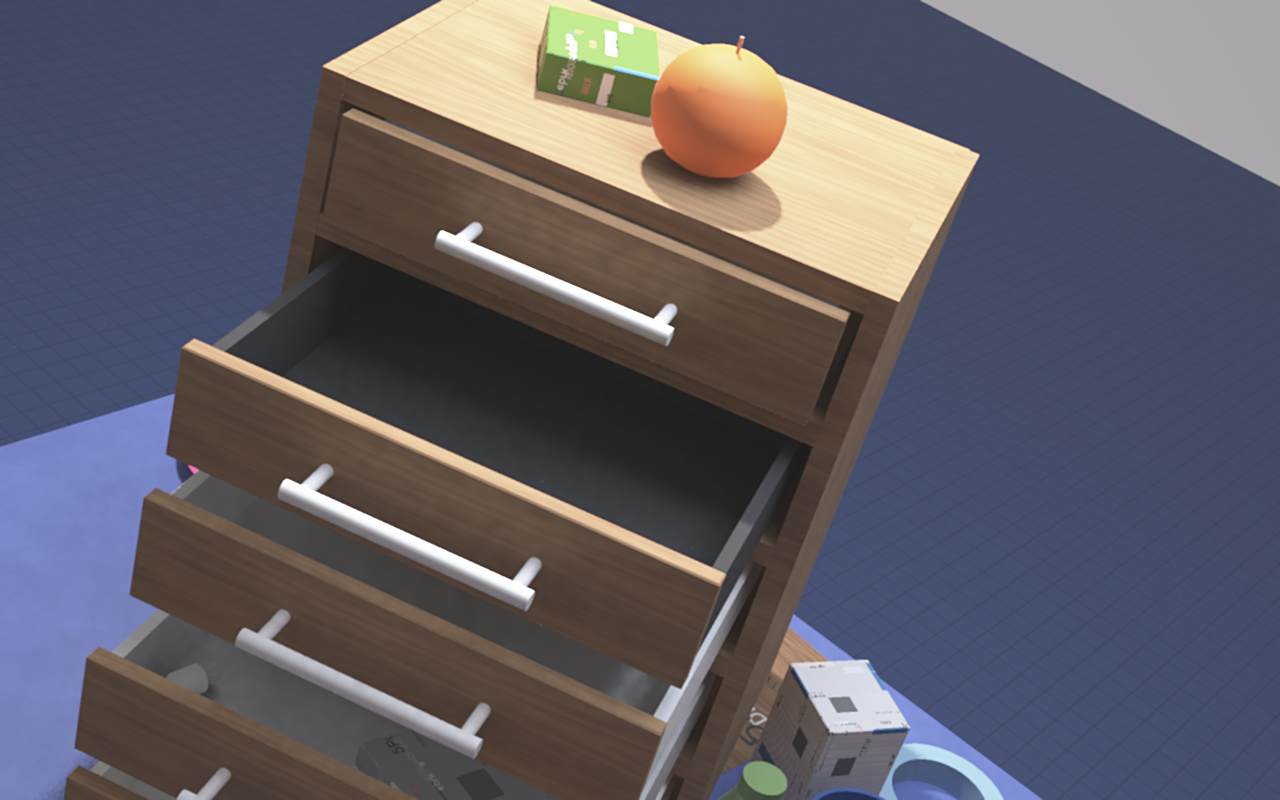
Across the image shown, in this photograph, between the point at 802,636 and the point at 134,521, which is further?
the point at 802,636

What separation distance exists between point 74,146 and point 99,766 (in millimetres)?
2843

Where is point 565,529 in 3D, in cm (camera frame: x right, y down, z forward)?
(-3.9, 6.7, 91.5)

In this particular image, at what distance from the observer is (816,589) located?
3.060m

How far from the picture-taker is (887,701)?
4.090 feet

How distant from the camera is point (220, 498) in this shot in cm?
106.3

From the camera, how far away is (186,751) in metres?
1.001

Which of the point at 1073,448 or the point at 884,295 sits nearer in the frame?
the point at 884,295

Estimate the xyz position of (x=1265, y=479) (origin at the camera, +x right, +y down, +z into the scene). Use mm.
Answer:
(1367, 174, 3846)

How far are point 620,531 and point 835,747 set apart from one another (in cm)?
37.5

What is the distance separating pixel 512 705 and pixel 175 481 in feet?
1.919

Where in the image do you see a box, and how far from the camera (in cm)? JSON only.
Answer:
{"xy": [832, 729], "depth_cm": 120.5}

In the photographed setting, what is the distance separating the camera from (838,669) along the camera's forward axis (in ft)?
4.141

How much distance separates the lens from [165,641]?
42.23 inches

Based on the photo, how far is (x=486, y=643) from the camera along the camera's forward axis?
3.127 feet

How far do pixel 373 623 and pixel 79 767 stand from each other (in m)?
0.226

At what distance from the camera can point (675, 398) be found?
1173 mm

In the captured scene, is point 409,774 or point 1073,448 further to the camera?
point 1073,448
